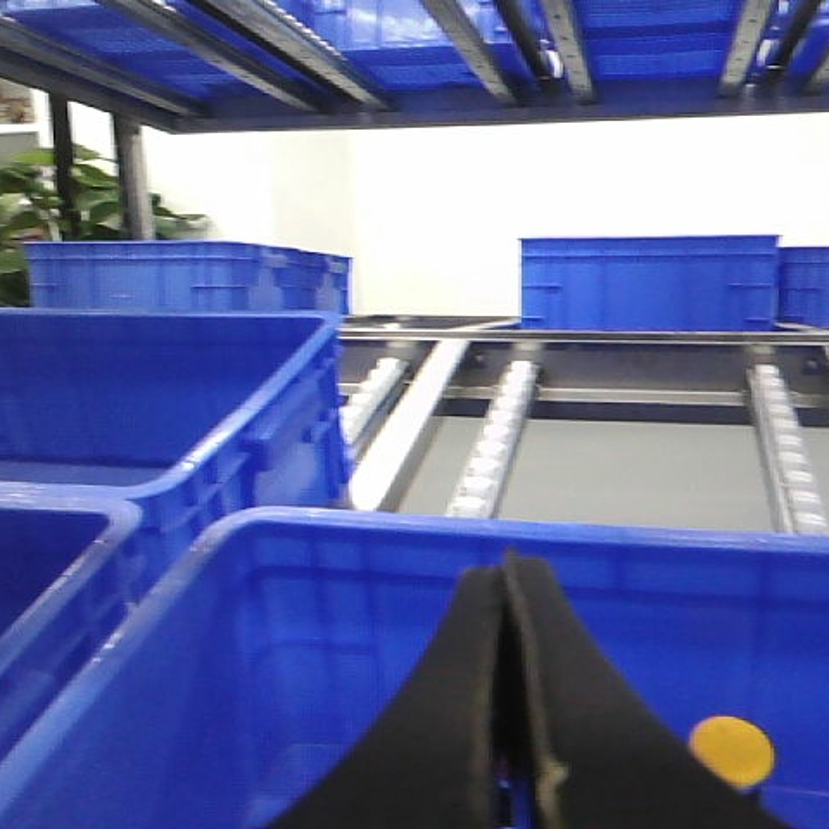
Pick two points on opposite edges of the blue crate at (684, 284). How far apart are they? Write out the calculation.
Real size ≈ 42.7 cm
Edge pixels: (522, 283), (776, 283)
Apparent size = 776 - 522 = 254 px
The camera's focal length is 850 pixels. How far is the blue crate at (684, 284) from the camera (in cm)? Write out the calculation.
Depth = focal length * real size / apparent size = 850 * 42.7 / 254 = 142.9 cm
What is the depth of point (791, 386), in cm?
107.3
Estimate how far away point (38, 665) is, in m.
0.382
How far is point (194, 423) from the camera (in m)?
0.840
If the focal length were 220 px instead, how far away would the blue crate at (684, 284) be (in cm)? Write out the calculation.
Depth = focal length * real size / apparent size = 220 * 42.7 / 254 = 37.0 cm
